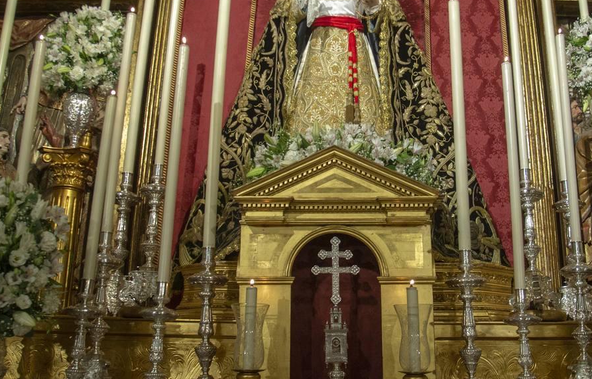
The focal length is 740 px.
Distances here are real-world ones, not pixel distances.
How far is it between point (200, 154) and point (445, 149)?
1.77 m

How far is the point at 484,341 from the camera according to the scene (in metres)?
3.39

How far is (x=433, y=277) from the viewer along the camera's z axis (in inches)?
119

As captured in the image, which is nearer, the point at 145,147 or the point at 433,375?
the point at 433,375

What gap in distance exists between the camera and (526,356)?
116 inches

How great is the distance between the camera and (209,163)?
129 inches

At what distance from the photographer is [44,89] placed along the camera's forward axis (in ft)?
16.7

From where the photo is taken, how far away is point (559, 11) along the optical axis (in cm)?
560

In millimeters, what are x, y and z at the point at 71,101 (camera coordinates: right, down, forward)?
(-1336, -527, 4469)

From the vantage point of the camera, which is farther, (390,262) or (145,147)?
(145,147)

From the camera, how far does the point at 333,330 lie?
9.94 feet

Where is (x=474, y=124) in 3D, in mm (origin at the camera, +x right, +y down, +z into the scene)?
(1297, -470, 5304)

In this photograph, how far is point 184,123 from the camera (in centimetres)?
530

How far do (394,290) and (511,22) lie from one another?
5.11ft

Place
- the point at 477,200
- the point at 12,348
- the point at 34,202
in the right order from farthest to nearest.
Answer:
the point at 477,200 > the point at 12,348 > the point at 34,202

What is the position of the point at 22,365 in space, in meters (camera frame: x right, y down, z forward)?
(-1.26, 0.80, 3.53)

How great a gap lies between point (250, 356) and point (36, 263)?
88cm

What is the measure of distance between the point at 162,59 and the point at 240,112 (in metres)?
1.16

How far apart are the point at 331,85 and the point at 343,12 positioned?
1.63 ft

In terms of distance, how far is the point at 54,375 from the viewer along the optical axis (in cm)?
352

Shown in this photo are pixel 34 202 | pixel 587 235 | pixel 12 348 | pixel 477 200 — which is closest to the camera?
pixel 34 202

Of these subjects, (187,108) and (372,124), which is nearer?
(372,124)

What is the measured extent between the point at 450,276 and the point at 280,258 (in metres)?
1.03
